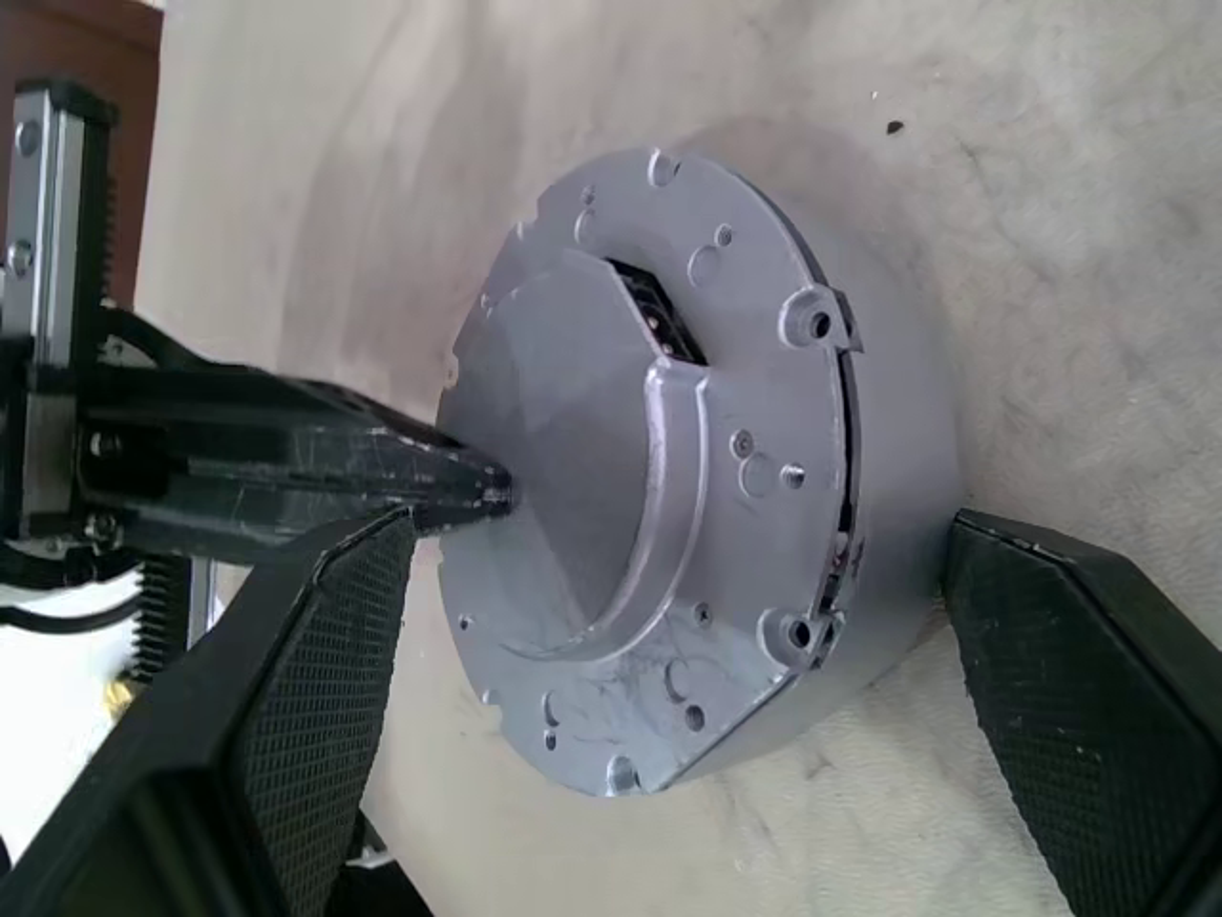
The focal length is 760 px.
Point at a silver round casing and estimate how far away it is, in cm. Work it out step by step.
Location: (711, 405)
Edge pixels: (696, 156), (703, 772)
Span in the image = √((703 - 696)² + (772 - 156)²) = 616 px
Real span ≈ 8.2 cm
Distance from the camera = focal length × real span / span in the image = 760 × 8.2 / 616 = 10.1 cm
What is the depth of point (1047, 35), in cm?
9.7
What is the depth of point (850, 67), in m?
0.12
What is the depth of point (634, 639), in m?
0.10
